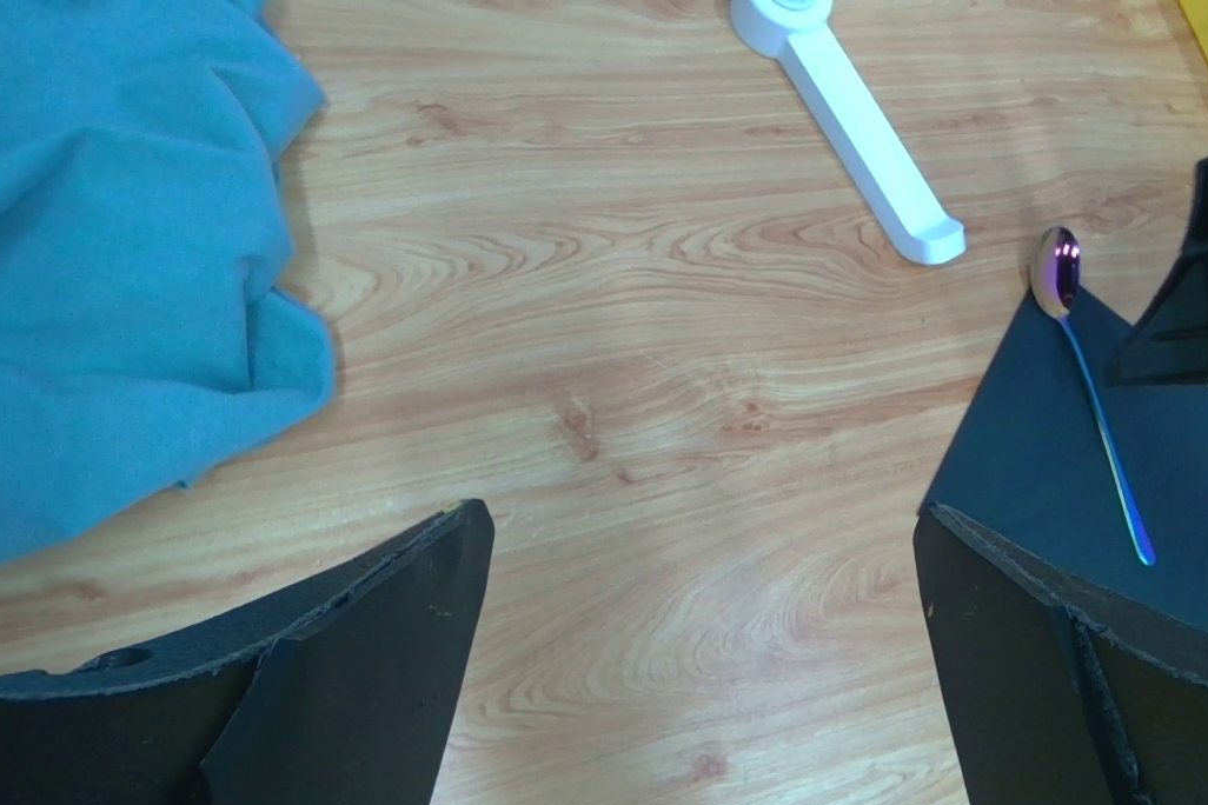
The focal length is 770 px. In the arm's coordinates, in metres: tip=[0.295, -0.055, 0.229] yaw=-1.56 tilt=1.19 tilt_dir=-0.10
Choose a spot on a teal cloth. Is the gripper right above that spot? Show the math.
Teal cloth: at (137, 360)
Where the gripper would land: (583, 608)
Offset right in the image ~ -0.181 m
Offset up in the image ~ 0.084 m
Image right, in the arm's axes = (cos(yaw), sin(yaw)) = (cos(-1.56), sin(-1.56)) = (0.011, -1.000)
Image up, in the arm's axes = (-sin(yaw), cos(yaw)) = (1.000, 0.011)
Move = offset right * image right + offset up * image up = -0.181 * (0.011, -1.000) + 0.084 * (1.000, 0.011) = (0.082, 0.182) m
Target = tip + move = (0.295, -0.055) + (0.082, 0.182) = (0.377, 0.127) m
Distance to move = sqrt(0.082**2 + 0.182**2) = 0.200 m
Lined up (within 0.02 m)? 0.200 >= 0.02, so no
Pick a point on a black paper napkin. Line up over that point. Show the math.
Black paper napkin: at (1027, 478)
Where the gripper would land: (583, 608)
Offset right in the image ~ 0.251 m
Offset up in the image ~ 0.080 m
Image right, in the arm's axes = (cos(yaw), sin(yaw)) = (cos(-1.56), sin(-1.56)) = (0.011, -1.000)
Image up, in the arm's axes = (-sin(yaw), cos(yaw)) = (1.000, 0.011)
Move = offset right * image right + offset up * image up = 0.251 * (0.011, -1.000) + 0.080 * (1.000, 0.011) = (0.083, -0.250) m
Target = tip + move = (0.295, -0.055) + (0.083, -0.250) = (0.378, -0.305) m
Distance to move = sqrt(0.083**2 + (-0.250)**2) = 0.263 m
Lined up already (within 0.02 m)? 0.263 >= 0.02, so no
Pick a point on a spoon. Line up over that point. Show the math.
Spoon: at (1057, 257)
Where the gripper would land: (583, 608)
Offset right in the image ~ 0.272 m
Offset up in the image ~ 0.214 m
Image right, in the arm's axes = (cos(yaw), sin(yaw)) = (cos(-1.56), sin(-1.56)) = (0.011, -1.000)
Image up, in the arm's axes = (-sin(yaw), cos(yaw)) = (1.000, 0.011)
Move = offset right * image right + offset up * image up = 0.272 * (0.011, -1.000) + 0.214 * (1.000, 0.011) = (0.217, -0.270) m
Target = tip + move = (0.295, -0.055) + (0.217, -0.270) = (0.512, -0.325) m
Distance to move = sqrt(0.217**2 + (-0.270)**2) = 0.346 m
Lined up already (within 0.02 m)? 0.346 >= 0.02, so no
